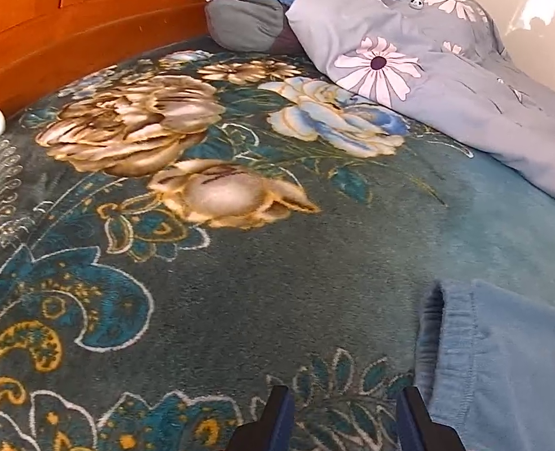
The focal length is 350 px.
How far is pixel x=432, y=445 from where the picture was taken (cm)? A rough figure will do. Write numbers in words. seven centimetres
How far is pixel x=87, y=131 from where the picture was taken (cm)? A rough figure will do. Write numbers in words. thirty-two centimetres
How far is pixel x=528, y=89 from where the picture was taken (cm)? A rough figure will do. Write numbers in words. eighty-one centimetres
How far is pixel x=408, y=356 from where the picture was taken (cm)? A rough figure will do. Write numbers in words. eighteen centimetres
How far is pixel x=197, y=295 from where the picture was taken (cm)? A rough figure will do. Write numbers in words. twenty centimetres
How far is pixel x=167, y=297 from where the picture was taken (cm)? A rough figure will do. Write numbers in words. nineteen centimetres
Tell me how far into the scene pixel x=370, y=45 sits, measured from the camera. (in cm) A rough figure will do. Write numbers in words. forty-eight centimetres
